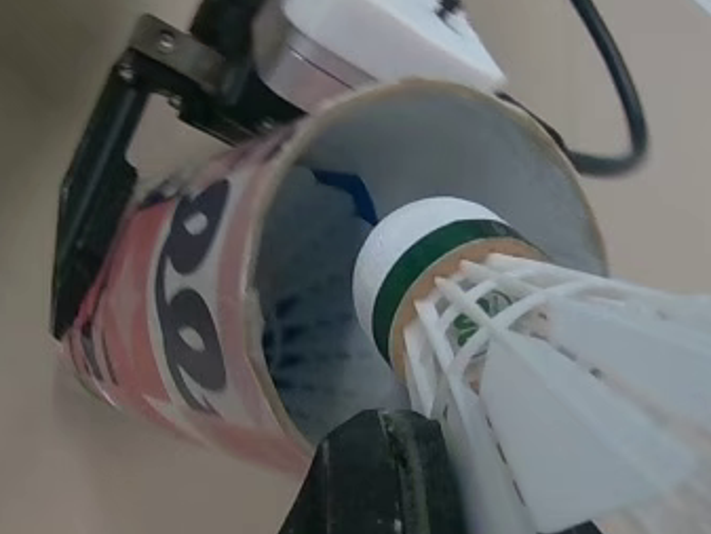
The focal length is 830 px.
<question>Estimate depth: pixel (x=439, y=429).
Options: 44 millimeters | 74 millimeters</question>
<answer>74 millimeters</answer>
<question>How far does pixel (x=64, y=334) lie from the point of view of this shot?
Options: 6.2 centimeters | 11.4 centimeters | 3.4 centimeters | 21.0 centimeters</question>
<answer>21.0 centimeters</answer>
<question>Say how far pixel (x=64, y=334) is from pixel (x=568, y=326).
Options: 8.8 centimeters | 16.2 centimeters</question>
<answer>16.2 centimeters</answer>
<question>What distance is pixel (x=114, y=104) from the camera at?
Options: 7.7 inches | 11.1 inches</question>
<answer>7.7 inches</answer>
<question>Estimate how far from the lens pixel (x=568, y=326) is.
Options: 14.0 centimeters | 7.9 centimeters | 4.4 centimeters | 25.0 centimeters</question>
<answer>7.9 centimeters</answer>
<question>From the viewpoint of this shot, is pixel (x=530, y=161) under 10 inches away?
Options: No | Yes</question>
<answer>Yes</answer>
